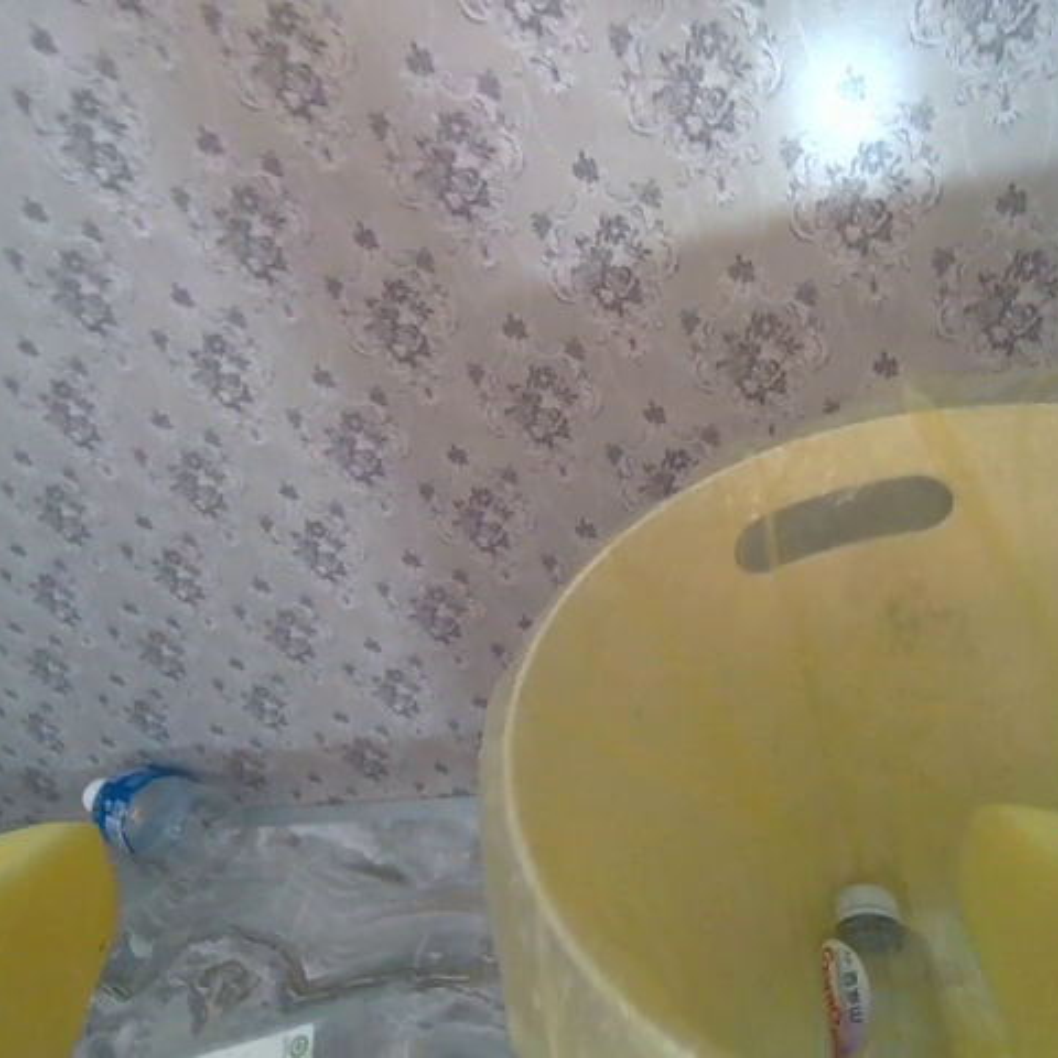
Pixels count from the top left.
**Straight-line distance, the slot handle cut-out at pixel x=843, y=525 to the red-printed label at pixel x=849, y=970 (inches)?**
8.7 inches.

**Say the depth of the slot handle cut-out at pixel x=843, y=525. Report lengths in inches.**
14.2 inches.

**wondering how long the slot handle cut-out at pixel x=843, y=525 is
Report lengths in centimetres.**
8.7 centimetres.

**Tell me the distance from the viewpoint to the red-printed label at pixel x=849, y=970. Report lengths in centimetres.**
41.1 centimetres.

